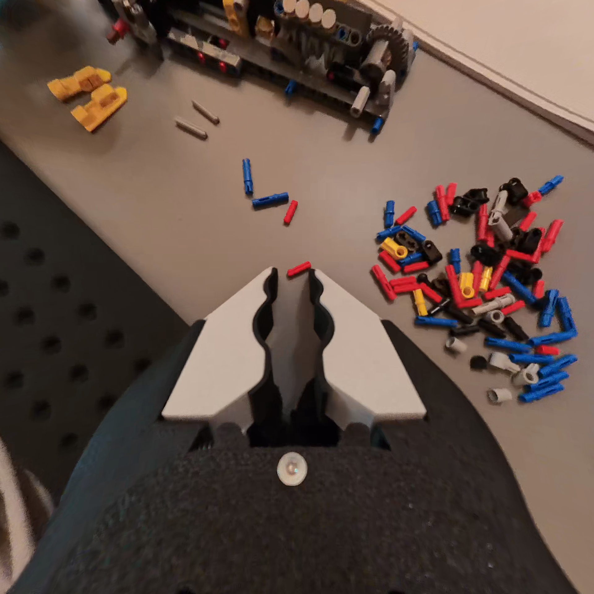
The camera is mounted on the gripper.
Question: Point [431, 419] to point [165, 92], how far? Use mm.
Answer: Best guess: 241 mm.

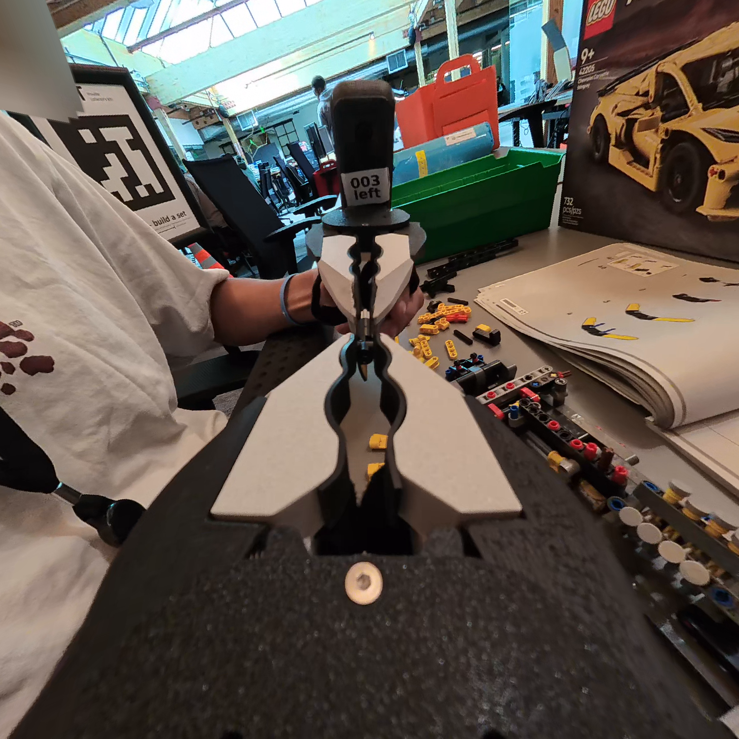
Question: Point [724, 415] to point [138, 496], how far? Use mm.
Answer: Best guess: 410 mm.

